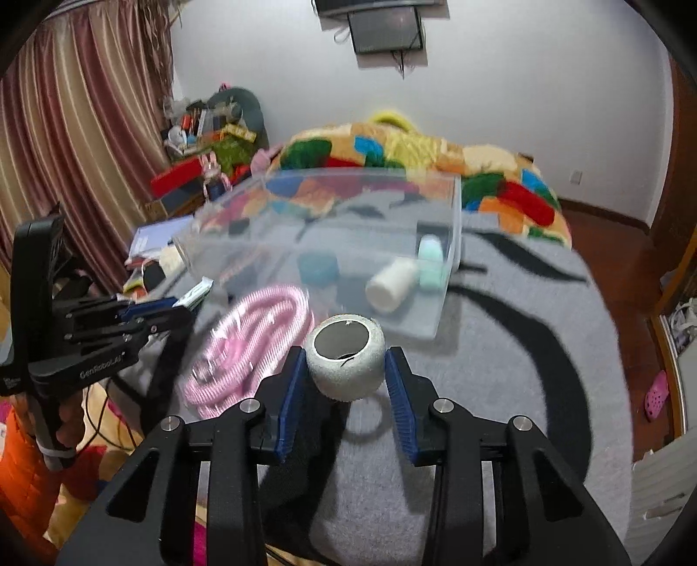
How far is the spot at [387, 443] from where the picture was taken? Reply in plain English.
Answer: The spot at [387, 443] lies at roughly 13.9 cm from the camera.
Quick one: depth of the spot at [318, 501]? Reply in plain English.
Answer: The distance from the camera to the spot at [318, 501] is 11.6 cm.
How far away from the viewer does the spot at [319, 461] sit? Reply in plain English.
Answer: The range from the camera to the spot at [319, 461] is 13.5 cm.
